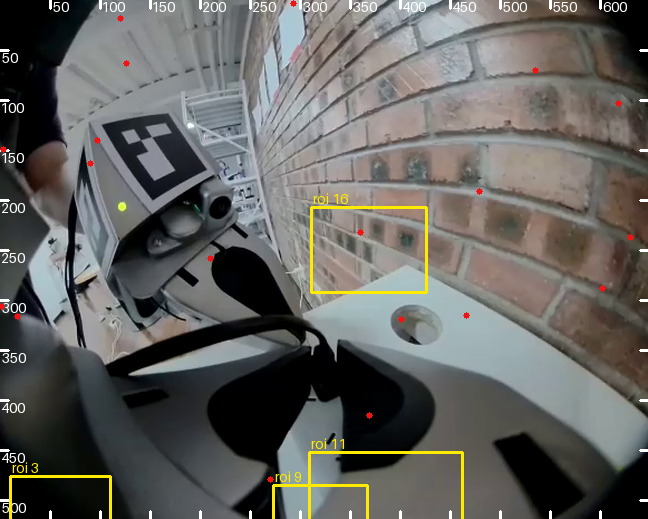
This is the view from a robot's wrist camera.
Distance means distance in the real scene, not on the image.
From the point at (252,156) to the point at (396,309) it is 173.6 centimeters.
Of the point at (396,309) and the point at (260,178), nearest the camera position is the point at (396,309).
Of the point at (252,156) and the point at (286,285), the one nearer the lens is the point at (286,285).
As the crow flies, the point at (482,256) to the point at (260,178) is 176.7 centimeters.
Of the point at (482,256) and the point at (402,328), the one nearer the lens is the point at (482,256).
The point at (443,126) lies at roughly 14.1 centimeters from the camera.
